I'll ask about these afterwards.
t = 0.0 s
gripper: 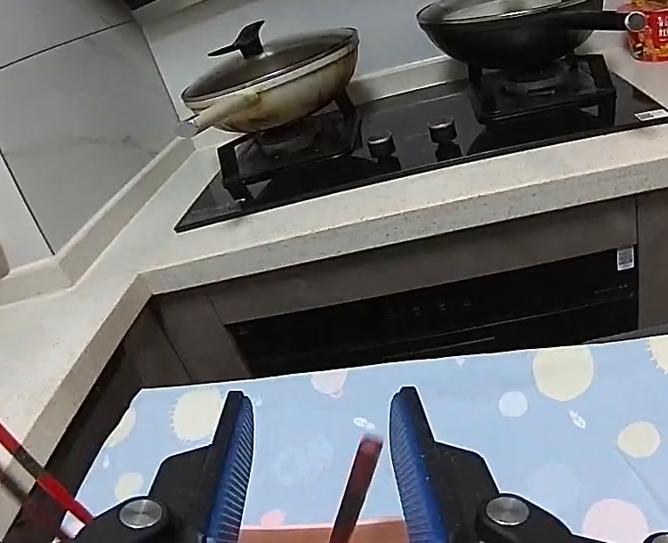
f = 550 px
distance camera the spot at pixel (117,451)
~51.6 cm
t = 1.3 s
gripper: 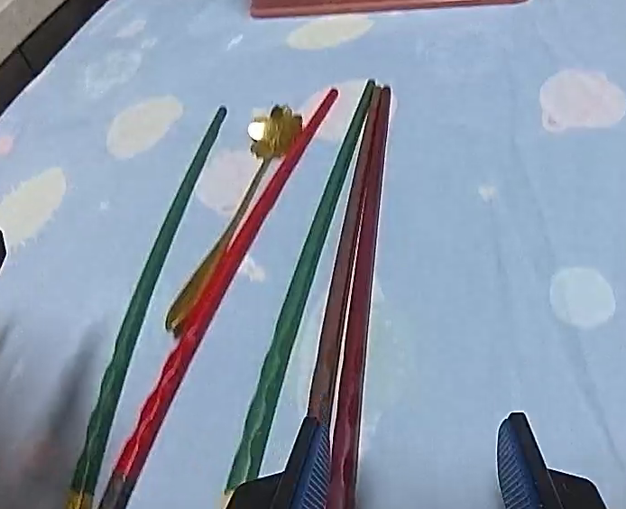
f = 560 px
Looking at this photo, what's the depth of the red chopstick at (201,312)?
~20.9 cm
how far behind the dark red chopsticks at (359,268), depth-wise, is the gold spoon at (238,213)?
~3.7 cm
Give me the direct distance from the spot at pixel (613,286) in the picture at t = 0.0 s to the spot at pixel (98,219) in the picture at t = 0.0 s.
~80.3 cm
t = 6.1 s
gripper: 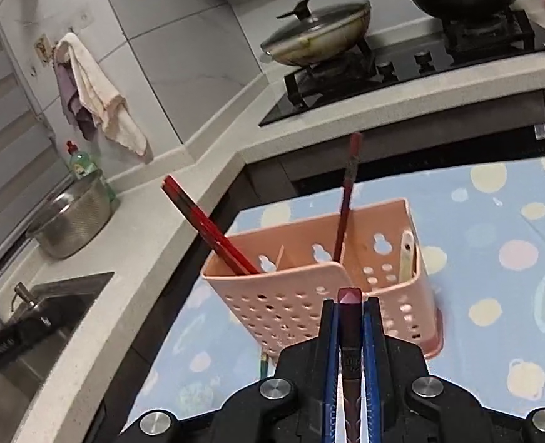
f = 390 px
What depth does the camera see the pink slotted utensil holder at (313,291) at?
~30.2 cm
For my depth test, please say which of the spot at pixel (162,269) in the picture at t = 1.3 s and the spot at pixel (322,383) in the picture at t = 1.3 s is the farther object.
the spot at pixel (162,269) in the picture at t = 1.3 s
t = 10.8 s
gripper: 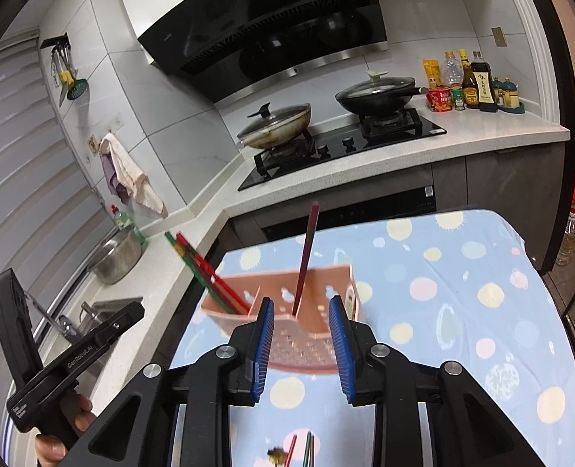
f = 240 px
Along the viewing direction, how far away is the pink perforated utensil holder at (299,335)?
~23.8 cm
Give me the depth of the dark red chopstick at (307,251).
~24.5 cm
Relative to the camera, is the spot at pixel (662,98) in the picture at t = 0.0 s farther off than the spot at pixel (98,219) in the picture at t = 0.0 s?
nope
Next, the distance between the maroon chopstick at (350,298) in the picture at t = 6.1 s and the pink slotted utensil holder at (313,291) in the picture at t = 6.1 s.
~19.5 cm
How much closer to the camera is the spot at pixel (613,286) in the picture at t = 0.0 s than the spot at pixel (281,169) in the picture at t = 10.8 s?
19.2 cm
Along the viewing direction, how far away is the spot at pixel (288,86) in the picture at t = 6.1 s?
~99.7 cm
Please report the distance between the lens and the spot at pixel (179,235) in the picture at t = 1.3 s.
~24.1 cm
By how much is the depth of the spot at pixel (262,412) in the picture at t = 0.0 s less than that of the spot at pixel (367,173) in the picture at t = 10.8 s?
16.6 cm
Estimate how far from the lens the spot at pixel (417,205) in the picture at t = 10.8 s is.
~69.3 cm
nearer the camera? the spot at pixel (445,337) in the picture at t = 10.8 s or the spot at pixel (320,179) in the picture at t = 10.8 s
the spot at pixel (445,337) in the picture at t = 10.8 s
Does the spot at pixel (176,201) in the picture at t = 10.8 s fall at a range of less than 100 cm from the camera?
yep
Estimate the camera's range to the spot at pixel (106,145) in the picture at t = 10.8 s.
~69.4 cm
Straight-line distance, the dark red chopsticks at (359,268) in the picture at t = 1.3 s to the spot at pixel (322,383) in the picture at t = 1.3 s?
~4.6 cm
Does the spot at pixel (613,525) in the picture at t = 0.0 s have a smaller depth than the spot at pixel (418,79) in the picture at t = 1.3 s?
nope
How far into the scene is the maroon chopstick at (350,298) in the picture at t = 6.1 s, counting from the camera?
~11.0 cm
